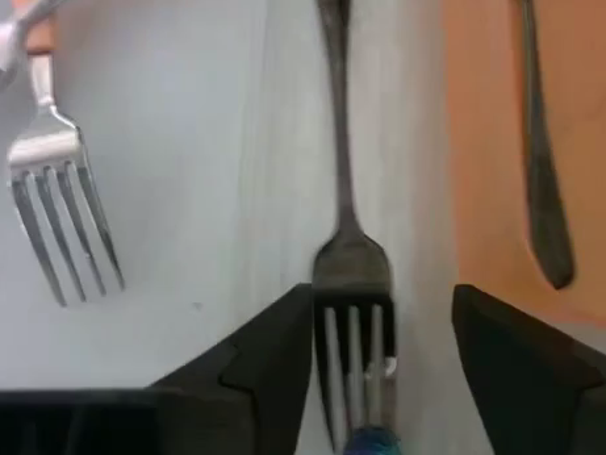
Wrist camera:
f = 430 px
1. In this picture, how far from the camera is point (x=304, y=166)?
Somewhere near 6.3 inches.
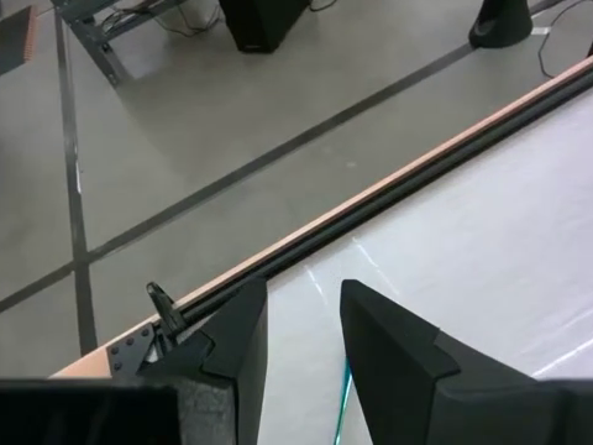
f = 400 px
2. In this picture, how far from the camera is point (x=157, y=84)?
Somewhere near 99.0 inches.
